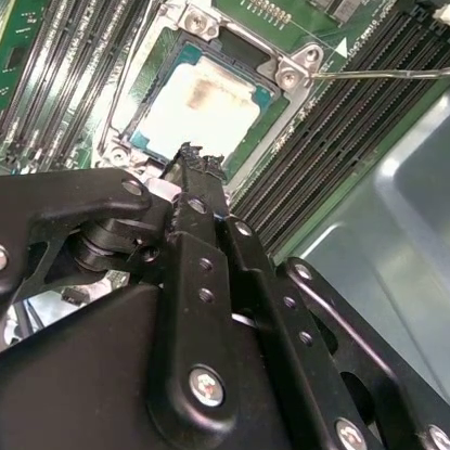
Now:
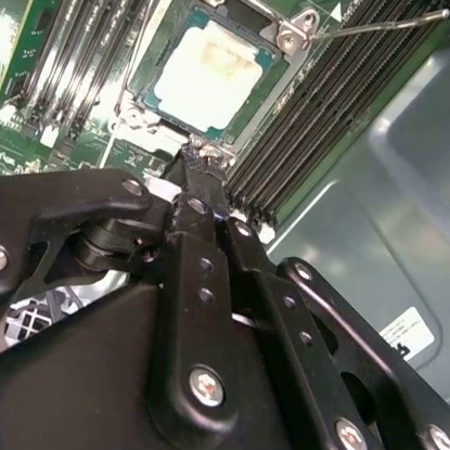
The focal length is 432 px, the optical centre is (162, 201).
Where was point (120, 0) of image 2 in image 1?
[103, 33]
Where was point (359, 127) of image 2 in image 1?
[365, 167]
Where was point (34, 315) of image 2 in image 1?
hidden
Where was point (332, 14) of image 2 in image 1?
[337, 50]
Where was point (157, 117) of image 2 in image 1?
[145, 157]
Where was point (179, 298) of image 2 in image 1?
on the gripper
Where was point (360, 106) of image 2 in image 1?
[367, 146]
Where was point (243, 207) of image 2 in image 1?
hidden
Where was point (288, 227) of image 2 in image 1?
hidden
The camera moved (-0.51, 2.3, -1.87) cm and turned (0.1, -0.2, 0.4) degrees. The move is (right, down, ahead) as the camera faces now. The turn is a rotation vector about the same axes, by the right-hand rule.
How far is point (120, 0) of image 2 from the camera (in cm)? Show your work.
Match in image 1: (103, 33)
Lens distortion: small
Without the rotation = (103, 33) rotated by (-0.1, 0.2, -0.4) degrees = (103, 34)
Shift in y = 34 - 0 = 34 px
Pixels from centre = 34 - 201 = -167 px
Depth = (focal length * move down - pixels from centre * move ahead) / shift = (432 * 2.3 - (-167) * (-1.87)) / 34 = (993.6 - 312.29) / 34 = 681.31 / 34 = 20.0 cm
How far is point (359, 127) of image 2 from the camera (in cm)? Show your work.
Match in image 1: (365, 167)
Lens distortion: small
Without the rotation = (365, 167) rotated by (-0.1, 0.2, -0.4) degrees = (367, 166)
Shift in y = 166 - 127 = 39 px
Pixels from centre = 166 - 201 = -35 px
Depth = (focal length * move down - pixels from centre * move ahead) / shift = (432 * 2.3 - (-35) * (-1.87)) / 39 = (993.6 - 65.45) / 39 = 928.15 / 39 = 23.8 cm
